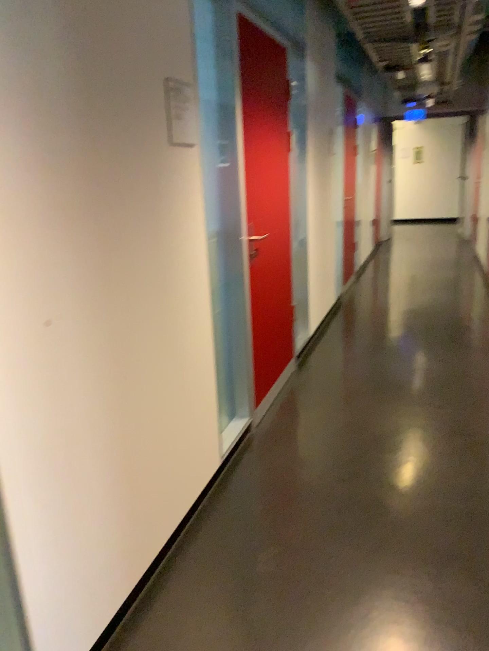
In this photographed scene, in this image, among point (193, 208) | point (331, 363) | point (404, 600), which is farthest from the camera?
point (331, 363)

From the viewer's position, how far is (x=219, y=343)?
101 inches

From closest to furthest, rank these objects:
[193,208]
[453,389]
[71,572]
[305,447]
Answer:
[71,572], [193,208], [305,447], [453,389]

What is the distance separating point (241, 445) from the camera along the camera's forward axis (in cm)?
282

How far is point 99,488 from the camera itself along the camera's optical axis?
156 centimetres

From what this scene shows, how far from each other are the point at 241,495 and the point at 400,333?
268cm

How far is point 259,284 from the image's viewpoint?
9.85ft

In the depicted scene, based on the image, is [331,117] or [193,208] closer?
[193,208]

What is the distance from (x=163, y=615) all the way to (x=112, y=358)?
874 millimetres

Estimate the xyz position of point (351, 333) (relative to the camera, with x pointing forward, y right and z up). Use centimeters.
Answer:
(466, 93, -13)

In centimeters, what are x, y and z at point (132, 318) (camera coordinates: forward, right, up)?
(169, -35, 0)

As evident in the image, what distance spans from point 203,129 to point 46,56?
0.95 metres

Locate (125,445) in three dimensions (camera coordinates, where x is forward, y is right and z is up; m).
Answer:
(1.68, -0.37, -0.39)

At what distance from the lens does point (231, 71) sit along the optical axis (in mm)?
2459

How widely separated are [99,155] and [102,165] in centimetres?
3

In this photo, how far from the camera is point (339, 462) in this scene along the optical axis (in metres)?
2.62

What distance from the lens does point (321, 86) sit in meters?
4.08

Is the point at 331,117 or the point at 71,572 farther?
the point at 331,117

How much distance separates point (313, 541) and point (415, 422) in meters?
1.18

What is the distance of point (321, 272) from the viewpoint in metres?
4.46

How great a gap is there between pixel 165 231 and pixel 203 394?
0.76 meters

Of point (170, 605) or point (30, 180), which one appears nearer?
point (30, 180)

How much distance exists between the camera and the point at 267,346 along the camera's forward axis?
317 cm
